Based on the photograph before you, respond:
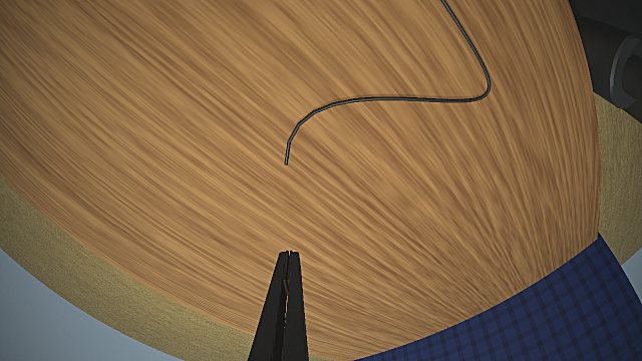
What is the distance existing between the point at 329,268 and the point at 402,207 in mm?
131

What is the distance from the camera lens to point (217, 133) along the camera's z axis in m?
0.226

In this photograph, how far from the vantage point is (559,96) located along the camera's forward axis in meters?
0.195

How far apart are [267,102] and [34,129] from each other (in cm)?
31.3

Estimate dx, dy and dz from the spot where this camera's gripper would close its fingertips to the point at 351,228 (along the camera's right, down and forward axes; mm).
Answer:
(46, 20, 188)

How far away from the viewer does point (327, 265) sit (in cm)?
34.1

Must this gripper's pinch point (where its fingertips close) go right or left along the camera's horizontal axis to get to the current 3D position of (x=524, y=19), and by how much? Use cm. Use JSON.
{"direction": "right", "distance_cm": 17.8}

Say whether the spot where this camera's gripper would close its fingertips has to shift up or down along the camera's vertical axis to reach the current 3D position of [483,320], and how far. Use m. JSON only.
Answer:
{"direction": "down", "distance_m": 0.262}

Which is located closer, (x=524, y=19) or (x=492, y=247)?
(x=524, y=19)

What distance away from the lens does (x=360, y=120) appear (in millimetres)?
221

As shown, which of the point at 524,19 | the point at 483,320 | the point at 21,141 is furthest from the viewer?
the point at 483,320

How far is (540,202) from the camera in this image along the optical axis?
281mm

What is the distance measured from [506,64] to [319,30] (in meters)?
0.157

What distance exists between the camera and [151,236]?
0.313 metres

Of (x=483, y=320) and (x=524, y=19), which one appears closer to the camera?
(x=524, y=19)

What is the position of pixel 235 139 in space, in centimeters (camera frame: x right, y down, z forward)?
(-7.4, -3.5, 23.0)

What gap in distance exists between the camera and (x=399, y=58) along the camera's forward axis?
0.616ft

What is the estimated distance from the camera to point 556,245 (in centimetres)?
34.5

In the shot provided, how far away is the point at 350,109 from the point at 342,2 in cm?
8.4

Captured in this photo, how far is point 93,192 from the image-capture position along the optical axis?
26.8 cm

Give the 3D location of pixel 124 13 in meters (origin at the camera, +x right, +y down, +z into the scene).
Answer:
(-0.157, -0.133, 0.154)

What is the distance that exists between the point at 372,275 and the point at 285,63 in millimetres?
288

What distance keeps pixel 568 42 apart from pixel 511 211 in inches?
8.23

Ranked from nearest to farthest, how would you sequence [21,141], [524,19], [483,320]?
[524,19], [21,141], [483,320]

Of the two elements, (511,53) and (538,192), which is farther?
(538,192)

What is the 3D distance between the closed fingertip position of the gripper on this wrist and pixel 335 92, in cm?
14.0

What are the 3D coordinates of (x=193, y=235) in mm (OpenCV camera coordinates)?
(-155, 66, 308)
